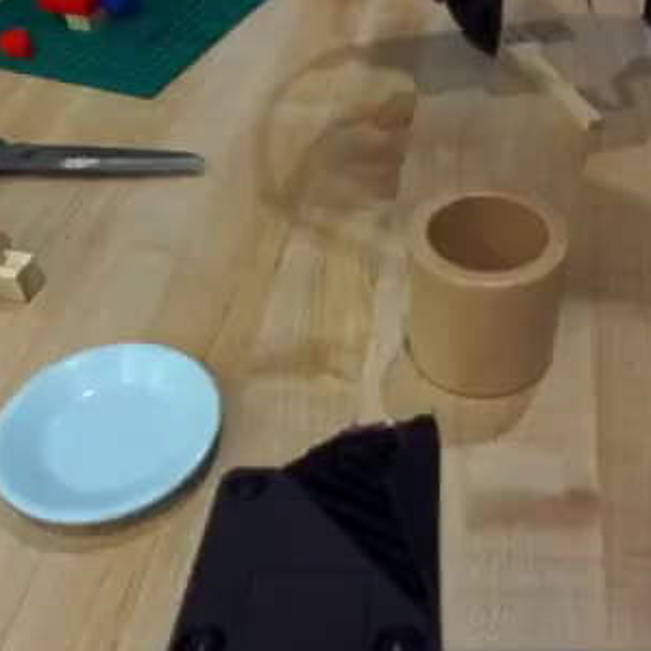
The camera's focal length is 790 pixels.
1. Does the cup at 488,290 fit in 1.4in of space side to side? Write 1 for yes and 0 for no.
0
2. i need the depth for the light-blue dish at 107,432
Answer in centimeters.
About 28.5cm.
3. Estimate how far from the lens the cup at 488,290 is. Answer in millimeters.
Its depth is about 264mm.
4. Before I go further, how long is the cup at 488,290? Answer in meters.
close to 0.077m
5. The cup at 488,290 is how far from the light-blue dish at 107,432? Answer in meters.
0.146m or so.
